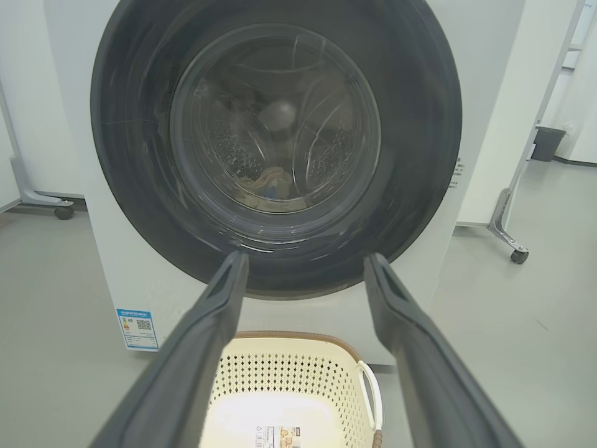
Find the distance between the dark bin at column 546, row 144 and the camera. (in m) about 2.976 metres
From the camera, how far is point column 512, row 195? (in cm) about 120.2 centimetres
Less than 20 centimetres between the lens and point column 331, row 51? nope
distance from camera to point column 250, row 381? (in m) about 0.582 metres
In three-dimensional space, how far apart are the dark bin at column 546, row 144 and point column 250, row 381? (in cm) about 374.3 centimetres
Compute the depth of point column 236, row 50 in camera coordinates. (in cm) about 39.2 centimetres
